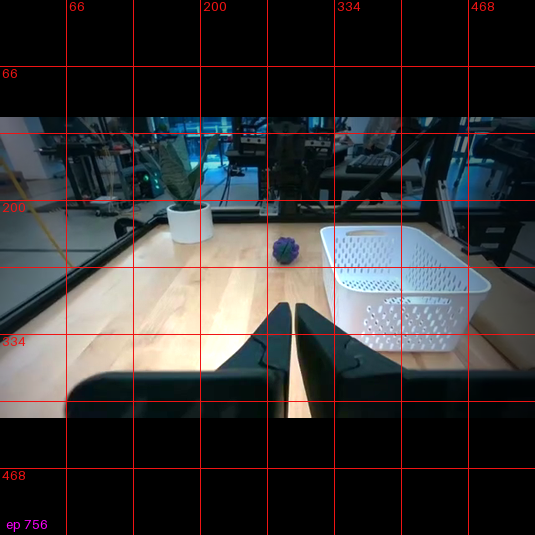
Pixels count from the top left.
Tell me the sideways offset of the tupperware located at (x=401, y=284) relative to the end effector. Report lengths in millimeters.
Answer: Compared with the fingertips, the tupperware located at (x=401, y=284) sits off to the side by 198 mm to the right.
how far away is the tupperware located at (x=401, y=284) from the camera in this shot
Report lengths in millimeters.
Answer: The camera sees the tupperware located at (x=401, y=284) at a depth of 428 mm.
